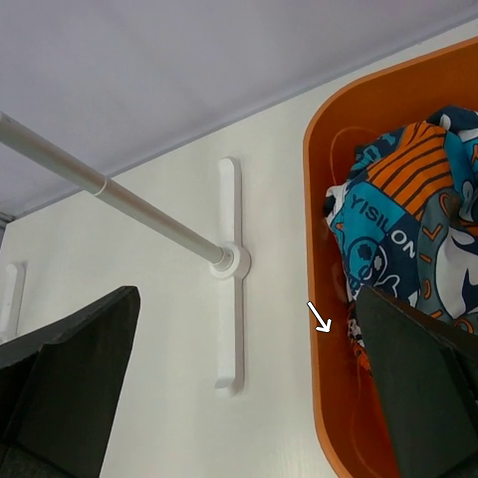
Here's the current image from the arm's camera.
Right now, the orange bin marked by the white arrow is 20 cm from the gripper tips.
